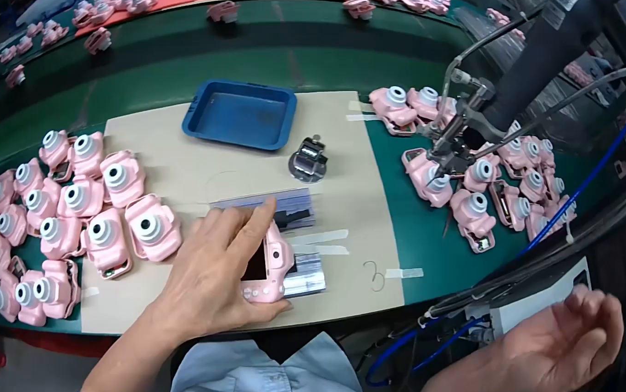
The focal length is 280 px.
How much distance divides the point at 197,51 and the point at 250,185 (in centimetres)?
36.7

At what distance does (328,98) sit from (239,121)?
156mm

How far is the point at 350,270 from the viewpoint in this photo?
35.3 centimetres

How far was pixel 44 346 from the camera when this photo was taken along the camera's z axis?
42.8cm

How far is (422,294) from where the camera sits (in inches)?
13.98

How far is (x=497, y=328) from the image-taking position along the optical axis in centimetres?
44.9

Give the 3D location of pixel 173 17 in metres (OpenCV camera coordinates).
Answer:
(-0.318, -0.457, 0.534)

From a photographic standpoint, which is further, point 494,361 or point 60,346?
point 60,346

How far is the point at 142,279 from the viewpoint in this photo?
307 mm

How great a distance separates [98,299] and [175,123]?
297 mm

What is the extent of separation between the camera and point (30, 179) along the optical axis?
0.952 feet

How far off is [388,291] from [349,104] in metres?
0.303

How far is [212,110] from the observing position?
0.414 m

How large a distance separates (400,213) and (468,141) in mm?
179

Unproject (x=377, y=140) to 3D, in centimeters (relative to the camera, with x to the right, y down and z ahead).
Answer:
(10.5, -9.0, 44.5)

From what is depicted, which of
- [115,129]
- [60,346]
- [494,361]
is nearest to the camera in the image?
[494,361]

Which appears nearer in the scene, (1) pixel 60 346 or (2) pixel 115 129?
(2) pixel 115 129

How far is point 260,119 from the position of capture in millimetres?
415

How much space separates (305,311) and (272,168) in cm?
20.1

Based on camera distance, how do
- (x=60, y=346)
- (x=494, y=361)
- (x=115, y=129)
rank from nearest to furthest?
(x=494, y=361) < (x=115, y=129) < (x=60, y=346)

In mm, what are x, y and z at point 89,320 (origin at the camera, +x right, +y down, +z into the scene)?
(-298, 160, 262)

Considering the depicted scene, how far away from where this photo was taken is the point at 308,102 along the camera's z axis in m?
0.453
